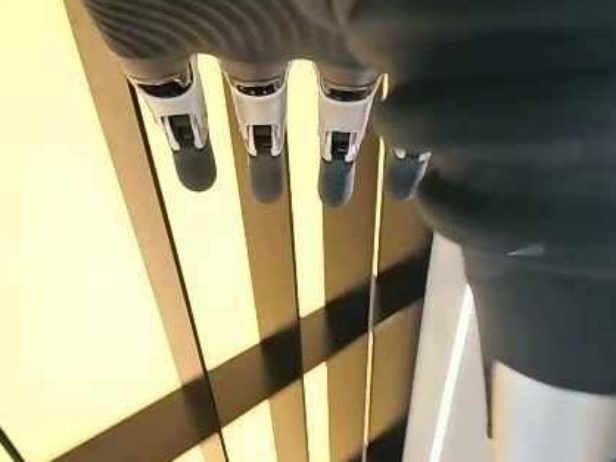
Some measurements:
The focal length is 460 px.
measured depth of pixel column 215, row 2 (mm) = 81
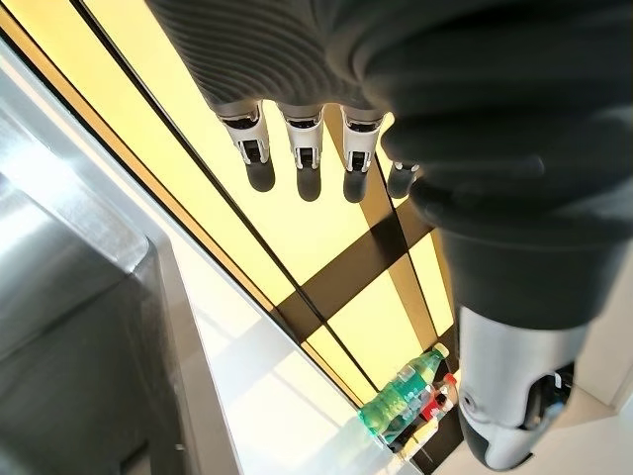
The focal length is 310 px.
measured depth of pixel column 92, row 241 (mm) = 265
